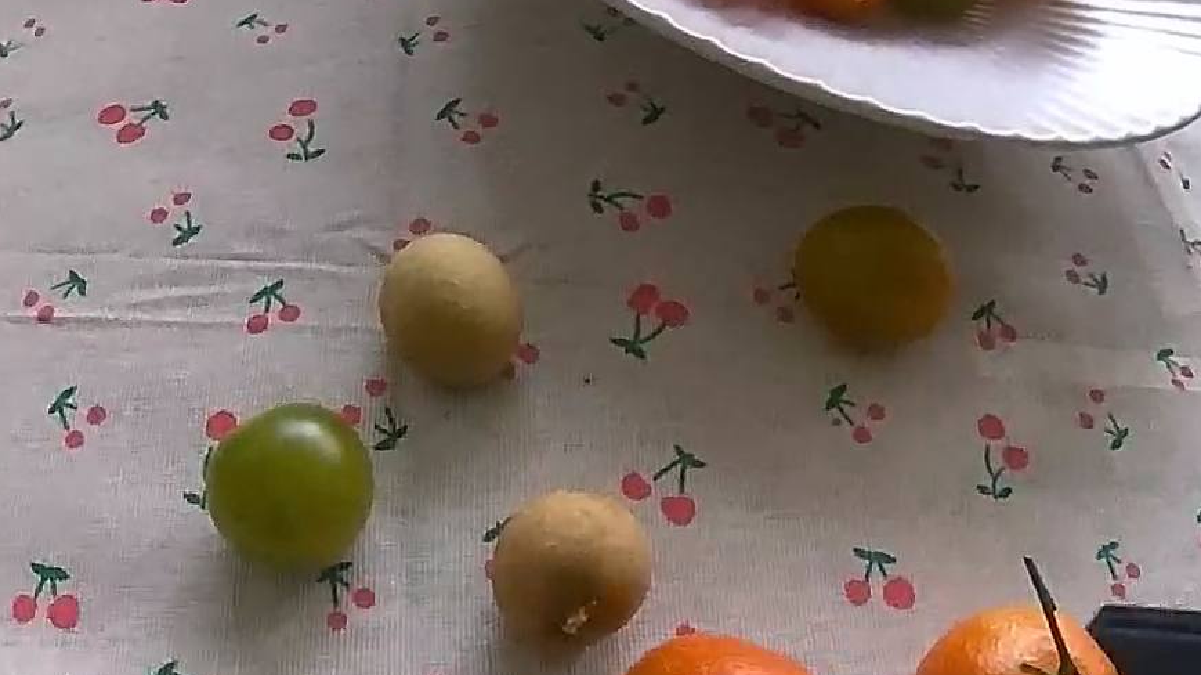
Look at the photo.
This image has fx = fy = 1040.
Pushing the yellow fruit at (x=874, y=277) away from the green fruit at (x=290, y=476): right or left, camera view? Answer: right
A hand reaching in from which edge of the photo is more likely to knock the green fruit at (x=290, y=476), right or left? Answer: left
